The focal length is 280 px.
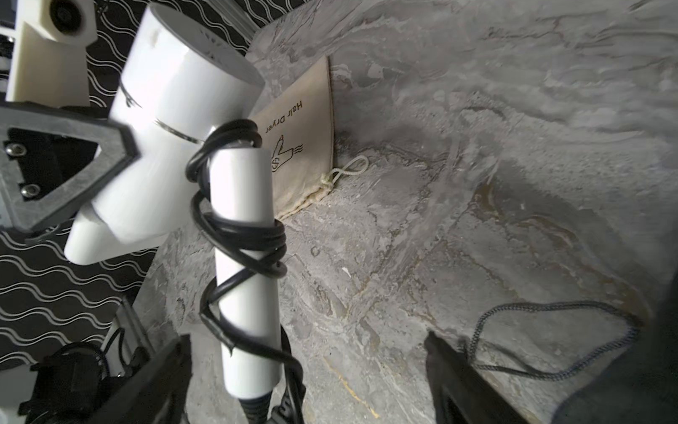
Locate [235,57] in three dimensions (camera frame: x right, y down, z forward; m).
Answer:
(-0.063, -0.088, 0.161)

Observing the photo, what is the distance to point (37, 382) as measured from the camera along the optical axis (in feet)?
1.038

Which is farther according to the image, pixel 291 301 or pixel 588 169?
pixel 291 301

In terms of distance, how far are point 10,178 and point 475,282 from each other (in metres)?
0.302

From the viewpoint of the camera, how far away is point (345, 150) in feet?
1.181

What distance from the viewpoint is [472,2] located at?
0.320 meters

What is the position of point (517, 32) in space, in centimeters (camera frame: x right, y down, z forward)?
(16.7, -15.9, 27.7)

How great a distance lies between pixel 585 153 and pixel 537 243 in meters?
0.069

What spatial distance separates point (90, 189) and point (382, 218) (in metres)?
0.237

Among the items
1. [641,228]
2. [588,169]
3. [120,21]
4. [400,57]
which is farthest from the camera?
[120,21]

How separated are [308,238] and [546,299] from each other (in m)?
0.226

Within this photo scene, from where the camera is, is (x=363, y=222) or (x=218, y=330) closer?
(x=218, y=330)

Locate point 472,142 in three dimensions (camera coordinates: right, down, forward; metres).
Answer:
(0.119, -0.060, 0.267)

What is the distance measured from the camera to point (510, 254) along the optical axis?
22.2 cm

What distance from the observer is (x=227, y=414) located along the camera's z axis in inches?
12.87

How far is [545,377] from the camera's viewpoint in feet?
0.629

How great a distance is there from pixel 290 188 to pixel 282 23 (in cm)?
44.3

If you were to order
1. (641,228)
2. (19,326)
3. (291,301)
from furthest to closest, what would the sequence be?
(19,326), (291,301), (641,228)

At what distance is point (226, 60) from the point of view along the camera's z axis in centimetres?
14.5

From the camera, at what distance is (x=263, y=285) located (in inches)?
5.61

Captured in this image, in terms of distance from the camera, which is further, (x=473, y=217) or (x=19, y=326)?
(x=19, y=326)

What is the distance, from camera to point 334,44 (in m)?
0.460

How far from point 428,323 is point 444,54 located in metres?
0.264
